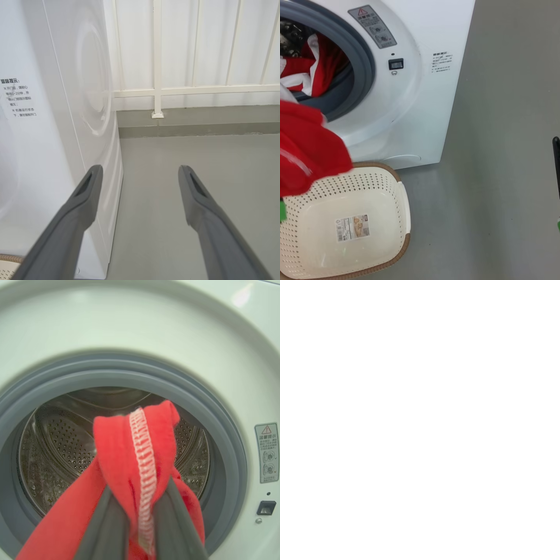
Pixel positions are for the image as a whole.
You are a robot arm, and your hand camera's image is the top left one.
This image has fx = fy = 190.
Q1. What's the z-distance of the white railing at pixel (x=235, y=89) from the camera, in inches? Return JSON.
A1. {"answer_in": 45.9}

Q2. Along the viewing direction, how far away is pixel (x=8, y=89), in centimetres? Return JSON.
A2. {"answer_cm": 22.1}

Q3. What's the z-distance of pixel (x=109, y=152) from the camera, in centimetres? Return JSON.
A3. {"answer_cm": 56.1}

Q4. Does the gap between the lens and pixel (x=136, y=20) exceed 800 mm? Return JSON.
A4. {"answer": true}

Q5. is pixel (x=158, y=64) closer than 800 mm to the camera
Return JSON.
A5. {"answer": false}

